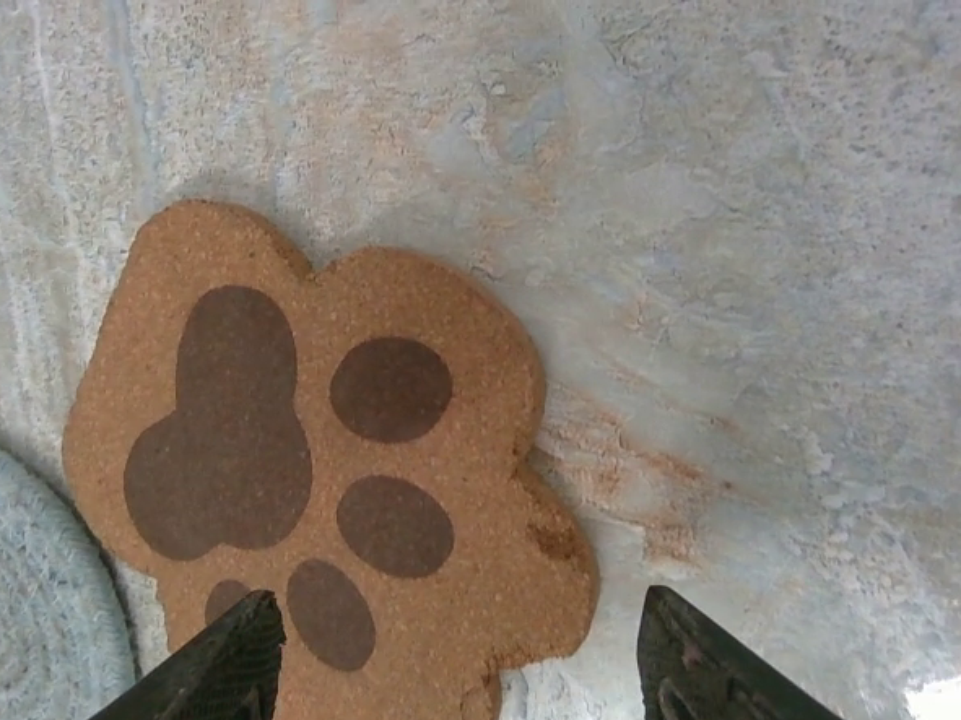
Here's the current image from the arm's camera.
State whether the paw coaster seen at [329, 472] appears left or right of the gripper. Left, as far as I can tell.
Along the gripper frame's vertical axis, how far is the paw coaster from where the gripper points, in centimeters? 0.4 centimeters up in the wrist view.
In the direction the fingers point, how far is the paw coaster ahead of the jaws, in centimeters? About 3.5 centimeters, forward only.
